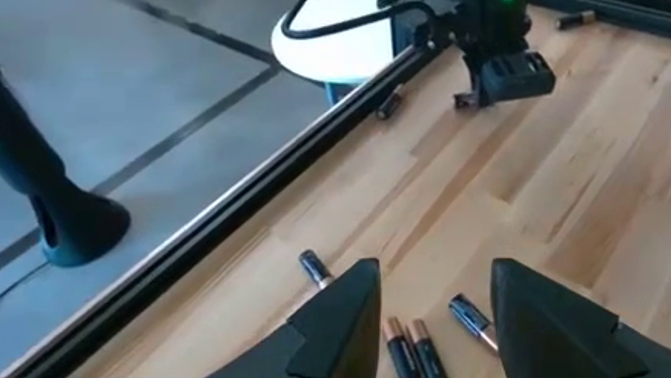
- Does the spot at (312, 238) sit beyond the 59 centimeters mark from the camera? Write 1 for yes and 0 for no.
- 0
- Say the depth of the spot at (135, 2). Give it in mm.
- 3038 millimeters
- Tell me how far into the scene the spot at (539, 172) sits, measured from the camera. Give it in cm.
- 43.4 centimeters
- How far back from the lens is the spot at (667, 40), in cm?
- 53.5 centimeters
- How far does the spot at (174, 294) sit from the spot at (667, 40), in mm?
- 586 millimeters
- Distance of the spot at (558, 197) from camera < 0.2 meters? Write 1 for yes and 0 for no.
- 0
